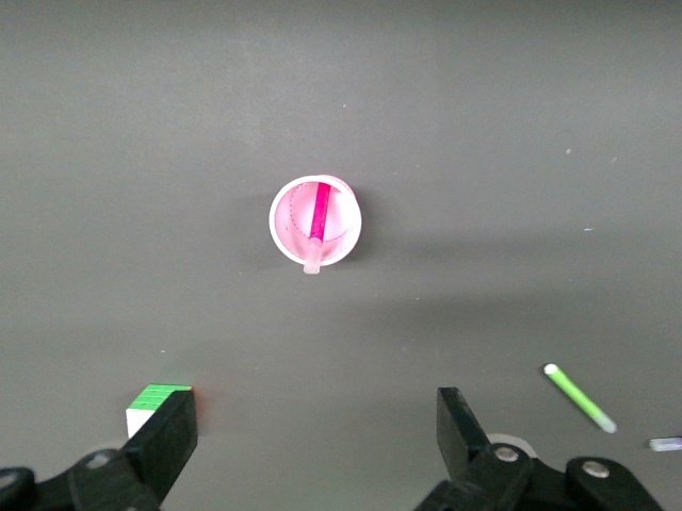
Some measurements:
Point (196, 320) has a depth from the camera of 21.3 inches.
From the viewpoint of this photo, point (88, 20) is 17.9 inches away.
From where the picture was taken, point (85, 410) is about 22.9 inches away.
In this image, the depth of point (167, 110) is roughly 18.7 inches.
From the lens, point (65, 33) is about 18.1 inches away.
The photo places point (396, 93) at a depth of 18.3 inches.
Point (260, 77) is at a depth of 18.3 inches.
